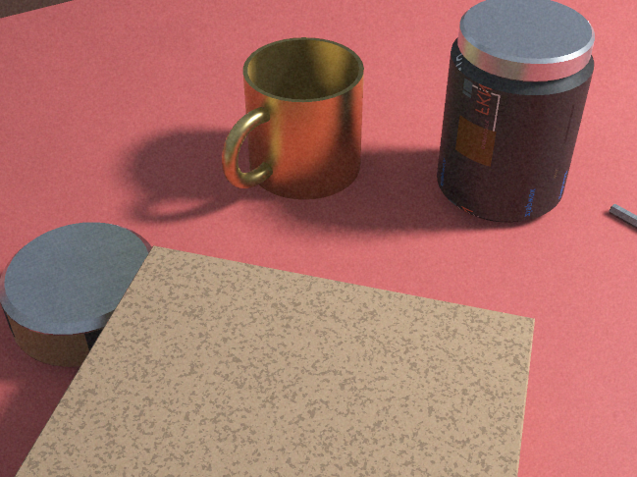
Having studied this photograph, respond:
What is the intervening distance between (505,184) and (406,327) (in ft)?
0.491

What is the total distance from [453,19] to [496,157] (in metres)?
0.271

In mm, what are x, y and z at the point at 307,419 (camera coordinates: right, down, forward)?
(-5, 77, 369)

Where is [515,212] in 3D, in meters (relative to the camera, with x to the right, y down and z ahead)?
(0.122, -0.016, 0.530)

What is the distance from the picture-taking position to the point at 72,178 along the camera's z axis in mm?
578

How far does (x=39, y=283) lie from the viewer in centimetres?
45.7

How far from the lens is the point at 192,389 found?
0.380m

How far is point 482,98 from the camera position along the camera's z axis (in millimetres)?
484

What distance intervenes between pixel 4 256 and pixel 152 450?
219 mm

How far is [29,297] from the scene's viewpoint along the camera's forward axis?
44.9 cm

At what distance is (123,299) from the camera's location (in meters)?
0.420

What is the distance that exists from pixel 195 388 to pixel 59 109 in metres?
0.334

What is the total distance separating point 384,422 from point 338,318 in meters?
0.062

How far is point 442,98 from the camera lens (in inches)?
25.43

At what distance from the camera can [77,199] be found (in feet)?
1.841

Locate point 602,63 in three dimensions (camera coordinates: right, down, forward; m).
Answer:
(0.227, -0.140, 0.682)

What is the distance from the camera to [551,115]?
0.482m

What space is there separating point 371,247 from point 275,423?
0.183 metres
